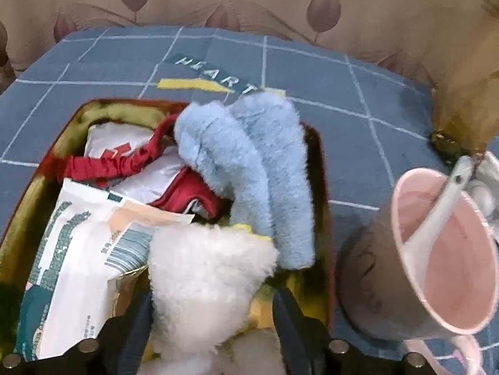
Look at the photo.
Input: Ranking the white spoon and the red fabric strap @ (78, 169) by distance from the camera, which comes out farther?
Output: the red fabric strap
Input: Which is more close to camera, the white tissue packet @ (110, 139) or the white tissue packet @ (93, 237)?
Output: the white tissue packet @ (93, 237)
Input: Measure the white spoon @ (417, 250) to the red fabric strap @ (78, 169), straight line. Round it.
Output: approximately 23 cm
